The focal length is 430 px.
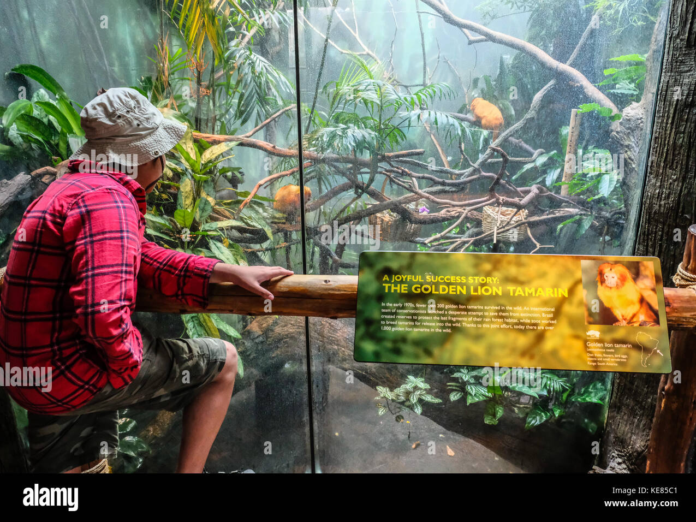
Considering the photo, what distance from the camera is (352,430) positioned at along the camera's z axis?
2379 millimetres

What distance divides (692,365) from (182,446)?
1.85 meters

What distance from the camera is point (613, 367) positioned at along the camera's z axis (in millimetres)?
1275

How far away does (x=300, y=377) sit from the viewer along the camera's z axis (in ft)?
7.68

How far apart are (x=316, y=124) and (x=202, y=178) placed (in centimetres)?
62

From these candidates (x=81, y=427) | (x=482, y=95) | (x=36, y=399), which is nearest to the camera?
(x=36, y=399)

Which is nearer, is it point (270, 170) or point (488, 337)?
point (488, 337)

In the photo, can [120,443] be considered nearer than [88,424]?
No

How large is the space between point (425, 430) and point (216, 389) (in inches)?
50.2

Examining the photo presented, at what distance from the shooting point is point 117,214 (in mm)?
1144

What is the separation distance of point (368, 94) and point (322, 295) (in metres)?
1.17

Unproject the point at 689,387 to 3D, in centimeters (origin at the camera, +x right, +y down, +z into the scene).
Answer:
(122, 45, 152)

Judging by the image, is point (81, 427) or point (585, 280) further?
point (81, 427)

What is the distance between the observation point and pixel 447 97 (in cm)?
209

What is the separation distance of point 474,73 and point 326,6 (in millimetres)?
775

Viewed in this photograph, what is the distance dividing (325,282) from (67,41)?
6.39 feet

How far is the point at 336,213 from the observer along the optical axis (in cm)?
221

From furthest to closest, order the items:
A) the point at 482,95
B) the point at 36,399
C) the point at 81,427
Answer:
1. the point at 482,95
2. the point at 81,427
3. the point at 36,399

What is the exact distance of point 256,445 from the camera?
7.84 ft

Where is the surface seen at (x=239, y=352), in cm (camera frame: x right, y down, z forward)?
(-58, 49, 228)

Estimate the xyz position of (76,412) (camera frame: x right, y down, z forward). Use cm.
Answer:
(-85, 47, 134)

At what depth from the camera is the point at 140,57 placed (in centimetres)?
222

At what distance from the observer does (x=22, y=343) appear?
3.93 feet
